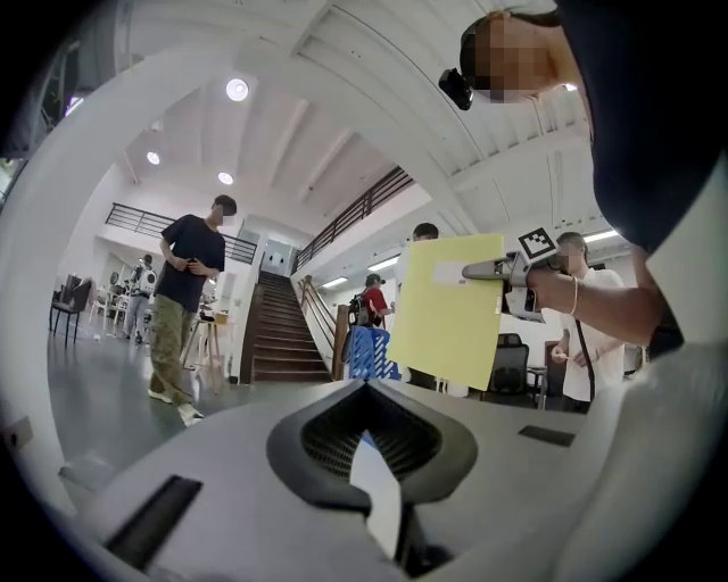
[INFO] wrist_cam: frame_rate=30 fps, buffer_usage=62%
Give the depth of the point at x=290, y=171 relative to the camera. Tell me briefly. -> The point at x=290, y=171 lies at roughly 5.29 meters from the camera.
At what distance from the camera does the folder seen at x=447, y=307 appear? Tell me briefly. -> The folder seen at x=447, y=307 is at a depth of 0.35 meters.
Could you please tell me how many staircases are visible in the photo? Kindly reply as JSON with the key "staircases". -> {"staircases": 1}
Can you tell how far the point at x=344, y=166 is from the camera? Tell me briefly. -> The camera is separated from the point at x=344, y=166 by 5.11 meters.
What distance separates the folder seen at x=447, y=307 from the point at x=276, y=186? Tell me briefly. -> Straight-line distance, the folder seen at x=447, y=307 to the point at x=276, y=186: 8.23 meters.
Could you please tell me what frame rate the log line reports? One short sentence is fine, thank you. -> The log line reports a frame rate of 30 fps.
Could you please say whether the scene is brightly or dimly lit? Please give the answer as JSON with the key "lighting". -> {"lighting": "bright"}
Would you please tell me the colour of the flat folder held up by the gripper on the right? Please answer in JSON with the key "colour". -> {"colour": "yellow"}
